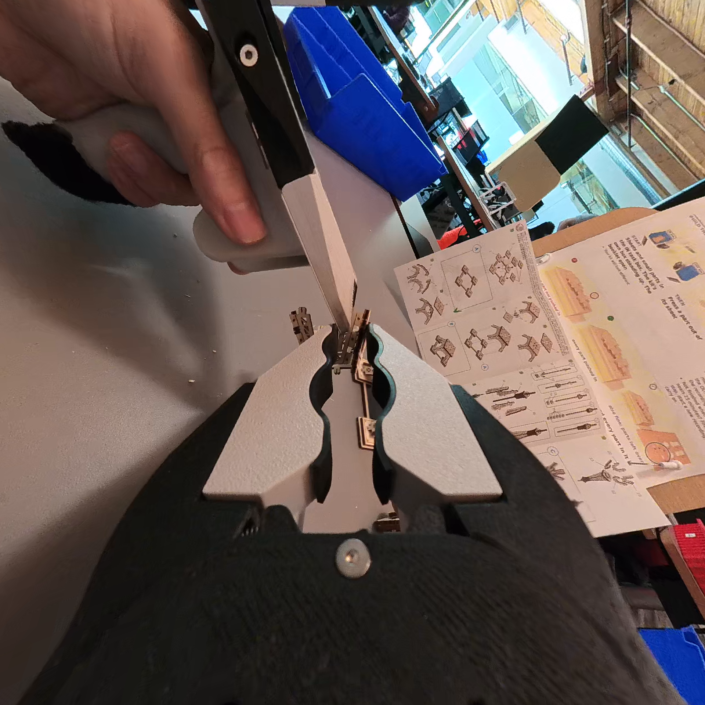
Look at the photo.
**Question:** What's the distance from my viewpoint to the spot at pixel <25, 393>?
A: 559 mm
B: 116 mm
C: 53 mm
D: 255 mm
**Answer:** B

**Question:** Compared with the spot at pixel <569, 28>, is the spot at pixel <425, 222> farther from the camera?
A: Yes
B: No
**Answer:** B

**Question:** Please tell me the depth of the spot at pixel <655, 350> as seen from the camera.
A: 335 mm
B: 237 mm
**Answer:** A

**Question:** Estimate the camera's range to the spot at pixel <647, 619>.
A: 1381 mm
B: 2354 mm
**Answer:** B

**Question:** How far away from the viewer does the spot at pixel <439, 202> sit?
A: 6608 mm
B: 3952 mm
C: 2363 mm
**Answer:** C

